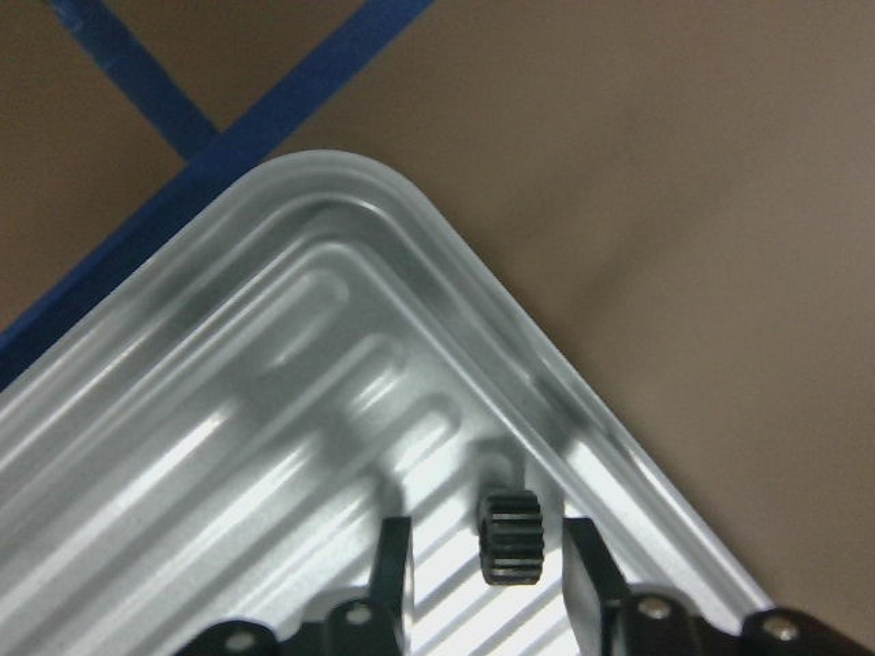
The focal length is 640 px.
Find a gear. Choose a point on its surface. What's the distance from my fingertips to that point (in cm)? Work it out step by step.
Where the fingertips would meet: at (487, 556), depth ~ 16.0 cm
Gear: at (509, 515), depth ~ 14.5 cm
Ahead = object depth - fingertip depth = 14.5 - 16.0 = -1.5 cm
Right of the fingertips ~ 0.4 cm
Down from the fingertips ~ -1.5 cm
Straight-line distance = sqrt(ahead**2 + right**2 + down**2) = sqrt((-1.5)**2 + 0.4**2 + (-1.5)**2) = 2.2 cm
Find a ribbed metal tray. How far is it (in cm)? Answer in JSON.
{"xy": [315, 369], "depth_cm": 15.2}
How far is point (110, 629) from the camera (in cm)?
15.6
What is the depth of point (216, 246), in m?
0.143
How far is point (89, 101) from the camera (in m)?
0.140
